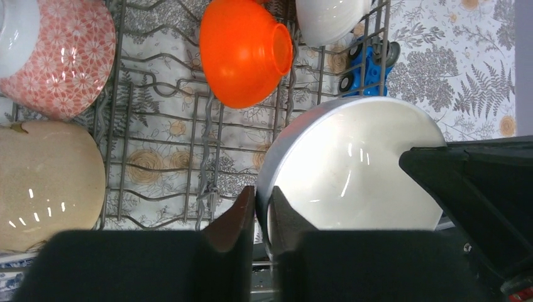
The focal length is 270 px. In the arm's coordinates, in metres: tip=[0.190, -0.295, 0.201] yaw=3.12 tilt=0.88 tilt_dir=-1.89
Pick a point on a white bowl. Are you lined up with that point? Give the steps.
White bowl: at (337, 174)
Spot straight below the gripper: (214, 163)
Error right in the picture ≈ 0.059 m
Error up in the picture ≈ 0.003 m
Picture right, in the arm's axes = (cos(yaw), sin(yaw)) = (cos(3.12), sin(3.12)) = (-1.000, 0.022)
Picture up, in the arm's axes = (-sin(yaw), cos(yaw)) = (-0.022, -1.000)
Move = error right × picture right + error up × picture up = 0.059 × (-1.000, 0.022) + 0.003 × (-0.022, -1.000) = (-0.059, -0.002) m
New position = tip + move = (0.190, -0.295) + (-0.059, -0.002) = (0.131, -0.297) m
Distance to move = √((-0.059)² + (-0.002)²) = 0.059 m
Lined up (within 0.02 m)? 0.059 ≥ 0.02, so no
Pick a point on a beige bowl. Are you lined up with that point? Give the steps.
Beige bowl: at (52, 174)
Spot straight below the gripper: (214, 163)
Error right in the picture ≈ -0.134 m
Error up in the picture ≈ 0.001 m
Picture right, in the arm's axes = (cos(yaw), sin(yaw)) = (cos(3.12), sin(3.12)) = (-1.000, 0.022)
Picture up, in the arm's axes = (-sin(yaw), cos(yaw)) = (-0.022, -1.000)
Move = error right × picture right + error up × picture up = -0.134 × (-1.000, 0.022) + 0.001 × (-0.022, -1.000) = (0.134, -0.004) m
New position = tip + move = (0.190, -0.295) + (0.134, -0.004) = (0.324, -0.299) m
Distance to move = √(0.134² + (-0.004)²) = 0.134 m
Lined up (within 0.02 m)? 0.134 ≥ 0.02, so no
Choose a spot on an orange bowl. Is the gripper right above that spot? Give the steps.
Orange bowl: at (245, 40)
Spot straight below the gripper: (214, 163)
Error right in the picture ≈ 0.015 m
Error up in the picture ≈ 0.115 m
Picture right, in the arm's axes = (cos(yaw), sin(yaw)) = (cos(3.12), sin(3.12)) = (-1.000, 0.022)
Picture up, in the arm's axes = (-sin(yaw), cos(yaw)) = (-0.022, -1.000)
Move = error right × picture right + error up × picture up = 0.015 × (-1.000, 0.022) + 0.115 × (-0.022, -1.000) = (-0.018, -0.115) m
New position = tip + move = (0.190, -0.295) + (-0.018, -0.115) = (0.172, -0.410) m
Distance to move = √((-0.018)² + (-0.115)²) = 0.116 m
Lined up (within 0.02 m)? 0.116 ≥ 0.02, so no
